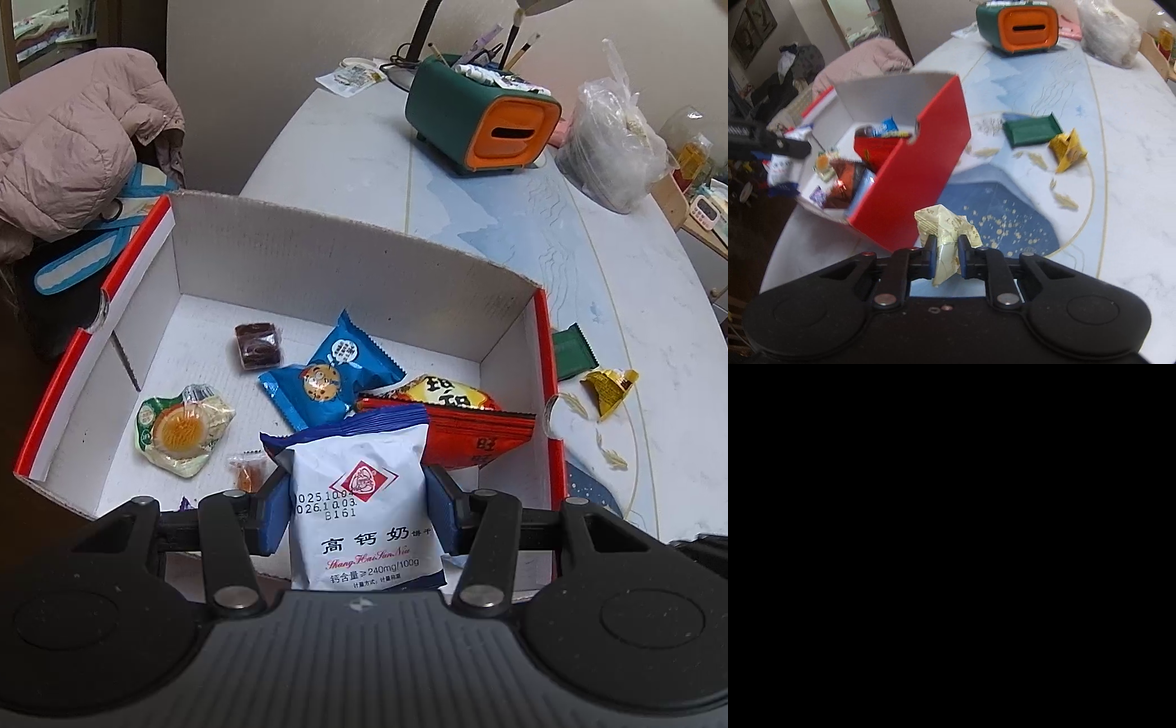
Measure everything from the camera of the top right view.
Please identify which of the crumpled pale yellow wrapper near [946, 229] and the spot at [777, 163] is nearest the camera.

crumpled pale yellow wrapper near [946, 229]

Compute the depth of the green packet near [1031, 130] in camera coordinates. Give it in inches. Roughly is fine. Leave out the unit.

11

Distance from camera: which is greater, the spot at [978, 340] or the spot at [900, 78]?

spot at [900, 78]

